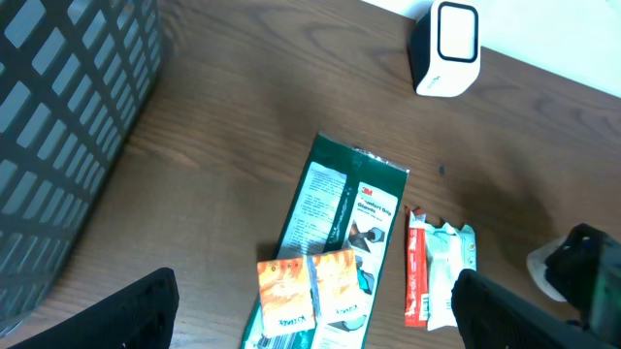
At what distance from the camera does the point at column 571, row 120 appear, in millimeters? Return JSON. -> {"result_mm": 583}
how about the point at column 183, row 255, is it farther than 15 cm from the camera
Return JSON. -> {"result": true}
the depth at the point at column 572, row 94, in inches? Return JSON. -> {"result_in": 23.8}
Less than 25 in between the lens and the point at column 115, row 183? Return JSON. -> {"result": true}
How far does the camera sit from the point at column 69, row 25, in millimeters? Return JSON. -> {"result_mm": 185}
